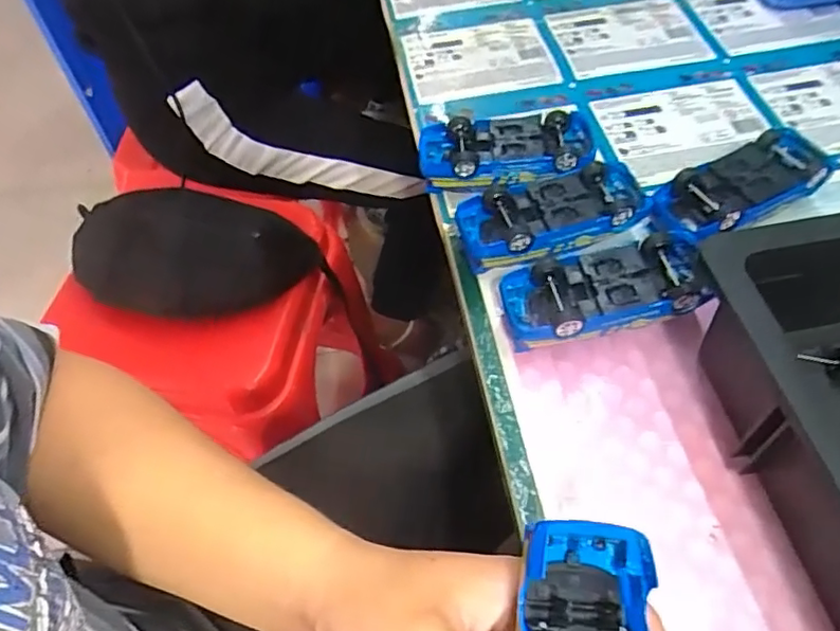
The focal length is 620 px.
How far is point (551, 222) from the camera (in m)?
0.421
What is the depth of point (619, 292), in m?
0.382
